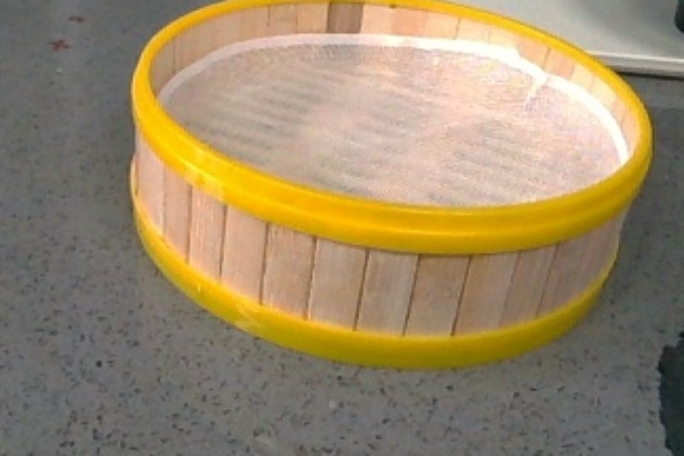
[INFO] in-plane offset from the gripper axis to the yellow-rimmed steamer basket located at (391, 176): Right: 6.2 centimeters; down: 10.4 centimeters.
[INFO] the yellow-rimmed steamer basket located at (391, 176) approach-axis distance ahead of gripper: 24.3 centimeters.
